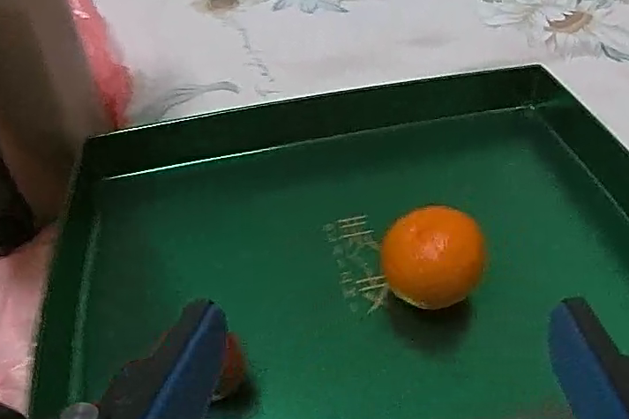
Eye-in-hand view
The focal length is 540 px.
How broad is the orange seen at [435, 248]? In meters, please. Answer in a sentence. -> The physical width of the orange seen at [435, 248] comes out to 0.044 meters.
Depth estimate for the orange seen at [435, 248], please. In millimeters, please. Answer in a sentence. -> The estimated depth of the orange seen at [435, 248] from the camera is 220 millimeters.
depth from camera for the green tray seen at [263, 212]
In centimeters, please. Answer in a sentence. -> The green tray seen at [263, 212] lies at roughly 28.7 centimeters from the camera.
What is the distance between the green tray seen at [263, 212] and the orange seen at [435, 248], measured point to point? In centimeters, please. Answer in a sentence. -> The segment joining the green tray seen at [263, 212] and the orange seen at [435, 248] has a length of 11.0 centimeters.
